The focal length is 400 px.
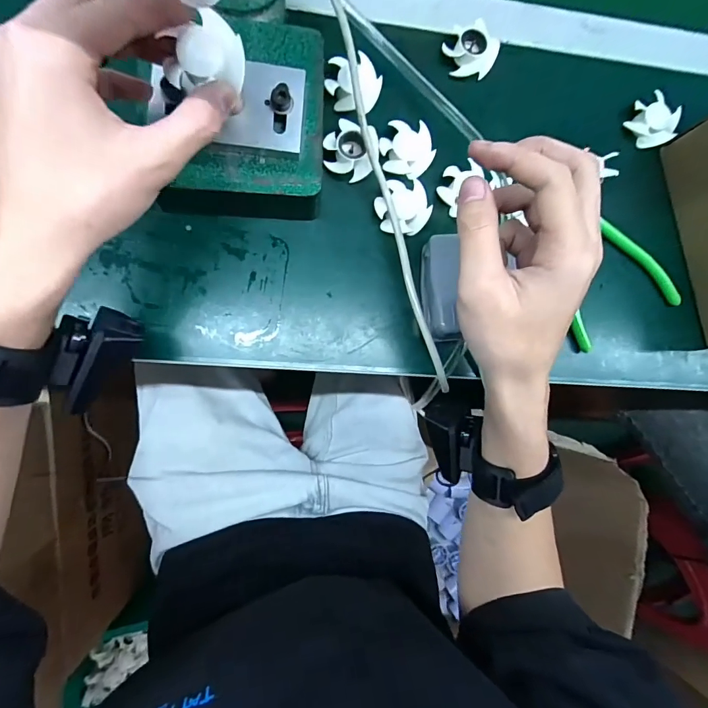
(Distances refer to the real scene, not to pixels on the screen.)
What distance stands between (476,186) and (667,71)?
278 millimetres

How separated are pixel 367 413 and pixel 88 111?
0.408 meters

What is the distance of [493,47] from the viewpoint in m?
0.336

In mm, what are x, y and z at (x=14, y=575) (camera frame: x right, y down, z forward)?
(-418, 273, 494)

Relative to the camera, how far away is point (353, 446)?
1.692 feet

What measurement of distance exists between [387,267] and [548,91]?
8.80 inches

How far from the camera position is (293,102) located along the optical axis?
0.278 m

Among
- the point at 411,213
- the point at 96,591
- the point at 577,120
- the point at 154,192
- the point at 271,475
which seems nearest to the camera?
the point at 154,192

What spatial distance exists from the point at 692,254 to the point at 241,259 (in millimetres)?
393

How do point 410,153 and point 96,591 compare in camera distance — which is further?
point 96,591

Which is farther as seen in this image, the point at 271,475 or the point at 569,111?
the point at 271,475

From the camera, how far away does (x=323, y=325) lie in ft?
1.064

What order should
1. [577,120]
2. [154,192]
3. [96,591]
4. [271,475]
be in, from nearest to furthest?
1. [154,192]
2. [577,120]
3. [271,475]
4. [96,591]

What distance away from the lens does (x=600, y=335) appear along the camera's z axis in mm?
353

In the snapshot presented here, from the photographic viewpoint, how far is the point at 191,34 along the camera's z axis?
8.50 inches

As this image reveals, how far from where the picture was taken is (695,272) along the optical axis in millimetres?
358

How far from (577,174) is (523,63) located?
0.217 metres

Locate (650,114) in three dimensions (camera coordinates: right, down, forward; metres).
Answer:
(0.260, -0.210, 0.352)

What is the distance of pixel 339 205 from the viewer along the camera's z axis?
0.333 m

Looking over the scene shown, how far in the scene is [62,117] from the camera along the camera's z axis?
0.577 ft

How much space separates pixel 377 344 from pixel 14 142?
0.243 meters

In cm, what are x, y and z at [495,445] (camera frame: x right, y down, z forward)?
(9.6, 6.2, 27.2)
